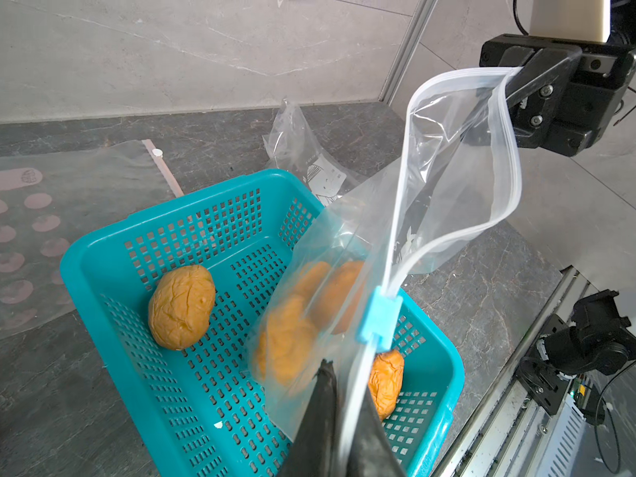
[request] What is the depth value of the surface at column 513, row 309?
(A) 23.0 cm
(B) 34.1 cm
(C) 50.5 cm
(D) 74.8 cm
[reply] C
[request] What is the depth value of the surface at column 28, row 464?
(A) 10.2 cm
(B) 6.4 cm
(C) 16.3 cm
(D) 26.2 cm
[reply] D
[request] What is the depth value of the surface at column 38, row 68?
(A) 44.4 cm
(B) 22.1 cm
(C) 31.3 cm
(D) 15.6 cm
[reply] A
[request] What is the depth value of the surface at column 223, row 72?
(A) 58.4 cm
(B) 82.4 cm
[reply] A
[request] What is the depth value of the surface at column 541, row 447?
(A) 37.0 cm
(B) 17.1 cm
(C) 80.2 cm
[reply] A
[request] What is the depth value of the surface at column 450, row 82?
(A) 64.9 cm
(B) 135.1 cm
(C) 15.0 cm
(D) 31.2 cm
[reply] C
